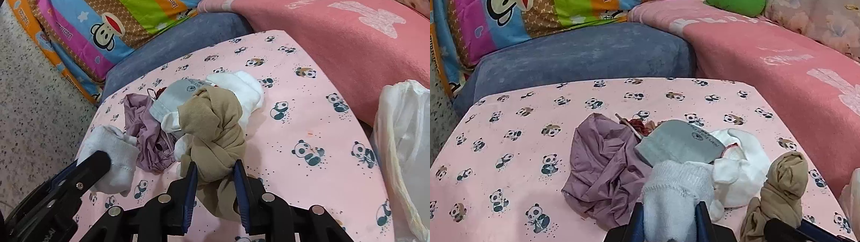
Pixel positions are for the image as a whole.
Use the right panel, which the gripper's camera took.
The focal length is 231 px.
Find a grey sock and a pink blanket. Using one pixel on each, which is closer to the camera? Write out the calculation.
Grey sock: pixel (681, 141), depth ≈ 24.7 cm
Pink blanket: pixel (797, 73), depth ≈ 47.1 cm
Comparison: 24.7 < 47.1
Closer: grey sock
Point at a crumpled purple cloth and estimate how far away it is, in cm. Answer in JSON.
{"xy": [602, 174], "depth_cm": 20.7}
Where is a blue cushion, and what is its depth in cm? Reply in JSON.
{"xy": [584, 55], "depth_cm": 58.3}
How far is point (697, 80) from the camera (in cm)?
48.3
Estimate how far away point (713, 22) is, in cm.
74.7
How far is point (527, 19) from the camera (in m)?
0.620
